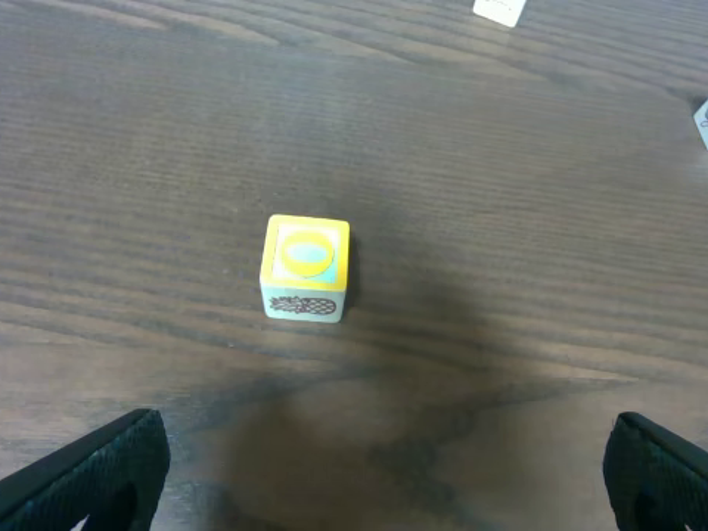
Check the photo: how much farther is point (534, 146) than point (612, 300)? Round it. 4 cm farther.
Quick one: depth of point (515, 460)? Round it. 17 cm or so.
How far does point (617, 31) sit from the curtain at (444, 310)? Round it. I can't find the curtain in this picture.
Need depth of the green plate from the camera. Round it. I'd need a view that shows the green plate, and this one doesn't.
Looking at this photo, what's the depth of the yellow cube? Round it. Its depth is about 17 cm.
